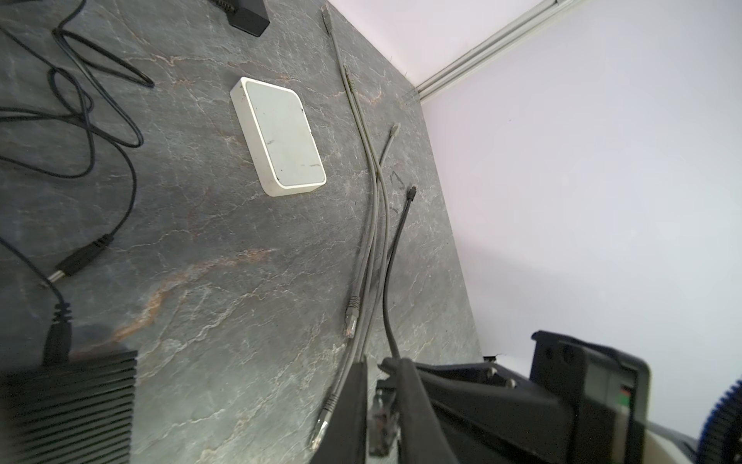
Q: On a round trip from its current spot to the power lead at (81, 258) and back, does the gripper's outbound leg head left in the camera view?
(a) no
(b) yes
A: (b) yes
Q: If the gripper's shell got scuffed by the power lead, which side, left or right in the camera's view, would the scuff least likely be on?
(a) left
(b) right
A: (b) right
